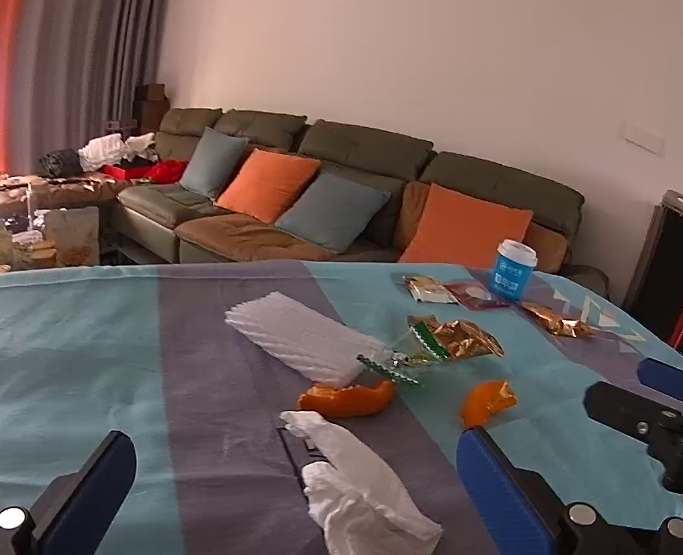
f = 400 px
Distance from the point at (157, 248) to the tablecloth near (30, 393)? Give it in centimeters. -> roughly 182.4 cm
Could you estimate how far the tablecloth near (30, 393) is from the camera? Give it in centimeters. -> roughly 19.0 cm
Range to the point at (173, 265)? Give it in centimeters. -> roughly 39.9 cm
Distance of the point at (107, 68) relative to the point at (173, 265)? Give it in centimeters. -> roughly 367.7 cm
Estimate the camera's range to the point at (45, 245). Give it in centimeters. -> roughly 81.9 cm
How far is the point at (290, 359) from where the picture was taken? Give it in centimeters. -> roughly 28.7 cm
